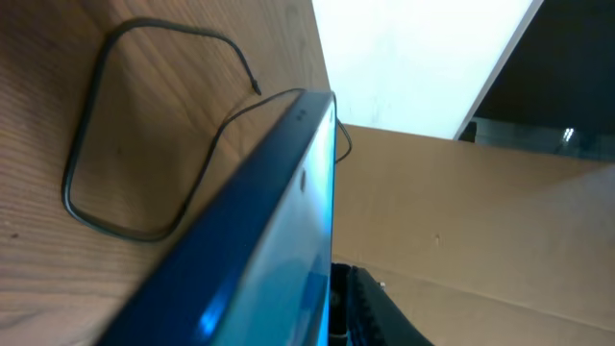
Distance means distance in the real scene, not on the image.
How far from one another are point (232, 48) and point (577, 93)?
2.626ft

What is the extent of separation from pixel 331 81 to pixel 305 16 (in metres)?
0.26

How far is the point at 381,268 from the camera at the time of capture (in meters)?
0.85

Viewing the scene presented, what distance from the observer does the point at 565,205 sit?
0.79 meters

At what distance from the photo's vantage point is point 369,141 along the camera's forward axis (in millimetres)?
981

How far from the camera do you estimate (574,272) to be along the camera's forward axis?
2.450 feet

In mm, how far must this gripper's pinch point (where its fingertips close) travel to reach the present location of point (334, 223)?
837

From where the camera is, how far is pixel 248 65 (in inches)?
16.11

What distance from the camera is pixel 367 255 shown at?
872 mm

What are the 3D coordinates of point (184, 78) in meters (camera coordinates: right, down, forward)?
(-0.121, -0.092, 0.300)

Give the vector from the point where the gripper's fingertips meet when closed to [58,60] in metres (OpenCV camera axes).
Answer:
(-0.153, -0.103, 0.094)

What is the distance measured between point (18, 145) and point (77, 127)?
36 millimetres

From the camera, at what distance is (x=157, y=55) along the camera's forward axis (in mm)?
261

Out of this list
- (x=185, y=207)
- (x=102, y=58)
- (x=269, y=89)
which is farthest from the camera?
(x=269, y=89)

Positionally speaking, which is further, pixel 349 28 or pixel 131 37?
pixel 349 28

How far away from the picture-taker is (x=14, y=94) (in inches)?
6.79

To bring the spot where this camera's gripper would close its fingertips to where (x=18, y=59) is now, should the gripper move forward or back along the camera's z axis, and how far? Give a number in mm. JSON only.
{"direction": "forward", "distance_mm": 76}

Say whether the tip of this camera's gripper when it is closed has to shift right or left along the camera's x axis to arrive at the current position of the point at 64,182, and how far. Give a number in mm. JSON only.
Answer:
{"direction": "left", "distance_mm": 165}

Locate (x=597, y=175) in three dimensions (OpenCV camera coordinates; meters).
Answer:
(0.740, 0.006, 0.796)

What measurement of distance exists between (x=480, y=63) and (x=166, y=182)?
0.62 meters

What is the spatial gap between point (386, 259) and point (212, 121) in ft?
2.17

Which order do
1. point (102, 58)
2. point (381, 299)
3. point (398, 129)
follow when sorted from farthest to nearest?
point (398, 129) → point (102, 58) → point (381, 299)

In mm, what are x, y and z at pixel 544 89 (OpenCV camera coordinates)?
(555, -197, 731)

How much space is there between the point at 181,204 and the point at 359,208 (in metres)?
0.65

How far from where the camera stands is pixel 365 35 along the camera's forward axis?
0.63 meters

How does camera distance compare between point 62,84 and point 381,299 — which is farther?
point 62,84
